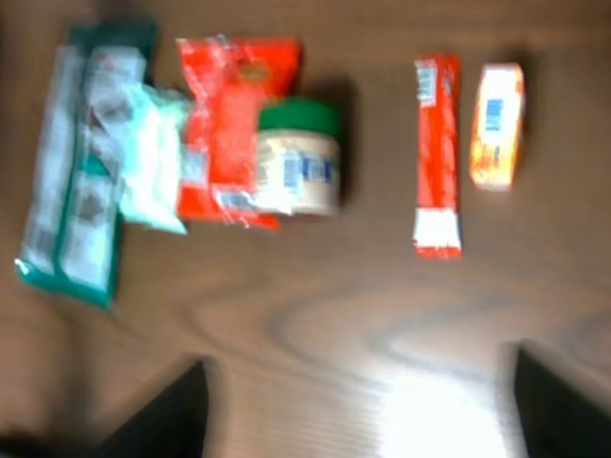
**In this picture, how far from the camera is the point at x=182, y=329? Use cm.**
Approximately 46.1 centimeters.

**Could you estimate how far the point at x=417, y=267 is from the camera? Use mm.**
Its depth is about 359 millimeters.

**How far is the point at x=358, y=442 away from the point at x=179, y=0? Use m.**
They're about 0.449 meters apart.

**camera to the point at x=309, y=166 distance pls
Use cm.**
33.9 centimeters from the camera.

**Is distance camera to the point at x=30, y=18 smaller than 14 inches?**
No.

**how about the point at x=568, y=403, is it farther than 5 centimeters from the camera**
Yes.

